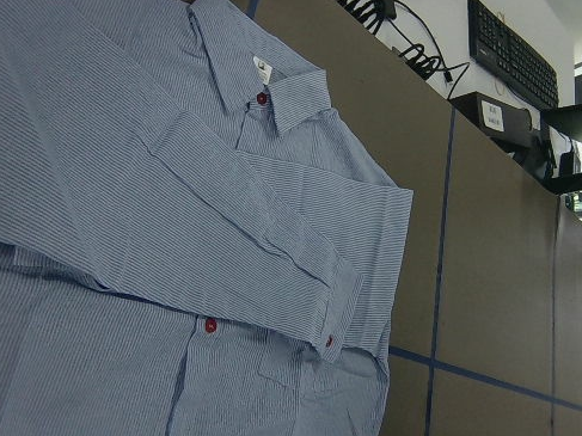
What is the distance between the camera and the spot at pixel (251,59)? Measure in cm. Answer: Approx. 57.3 centimetres
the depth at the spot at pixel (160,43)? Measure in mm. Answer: Approx. 511 millimetres
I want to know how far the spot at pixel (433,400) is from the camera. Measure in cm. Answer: Approx. 74.2 centimetres
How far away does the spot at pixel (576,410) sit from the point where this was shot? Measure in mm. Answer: Approx. 1080 millimetres
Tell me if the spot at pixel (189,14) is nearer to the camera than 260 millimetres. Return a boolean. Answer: False
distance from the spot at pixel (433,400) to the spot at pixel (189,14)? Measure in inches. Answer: Approx. 22.3 inches
